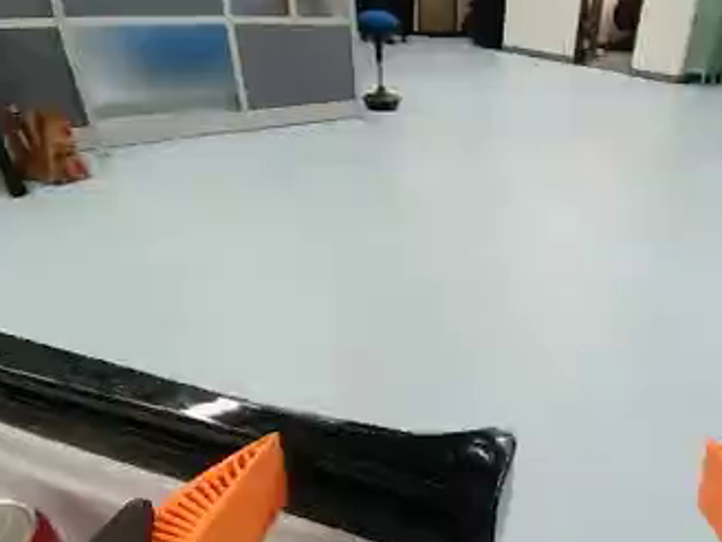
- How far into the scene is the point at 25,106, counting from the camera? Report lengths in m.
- About 3.39 m.
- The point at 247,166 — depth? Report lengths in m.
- About 3.35 m.
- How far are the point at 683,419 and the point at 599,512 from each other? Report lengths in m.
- About 0.43 m.
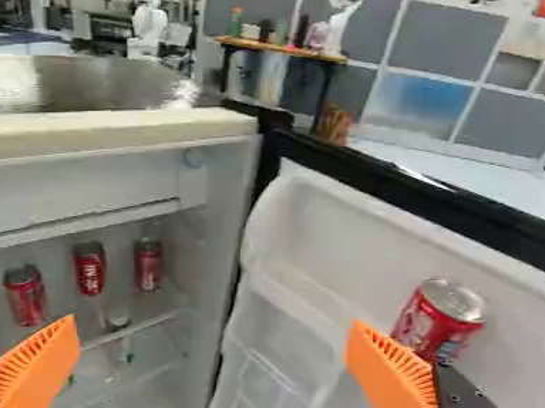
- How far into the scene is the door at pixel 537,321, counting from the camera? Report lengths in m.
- About 0.29 m.
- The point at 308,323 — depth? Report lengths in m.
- About 0.39 m.
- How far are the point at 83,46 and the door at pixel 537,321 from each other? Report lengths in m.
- About 6.24 m.
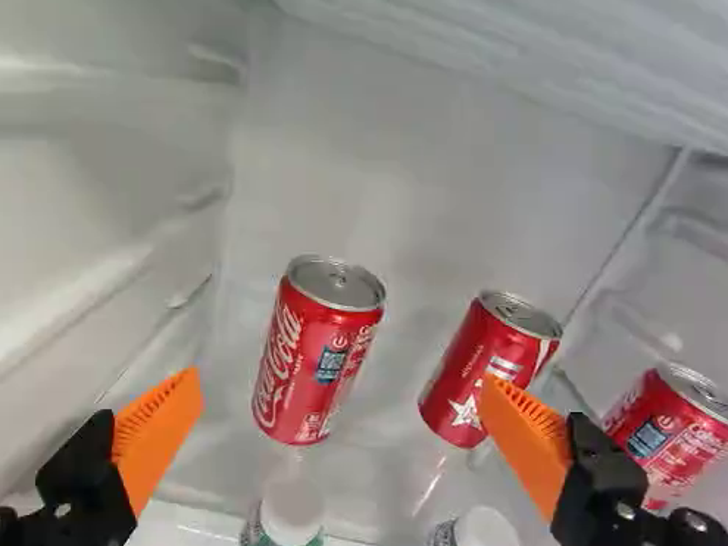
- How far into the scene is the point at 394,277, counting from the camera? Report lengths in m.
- About 0.35 m.
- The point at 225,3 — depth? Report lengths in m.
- About 0.22 m.
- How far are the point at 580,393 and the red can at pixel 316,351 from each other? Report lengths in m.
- About 0.31 m.
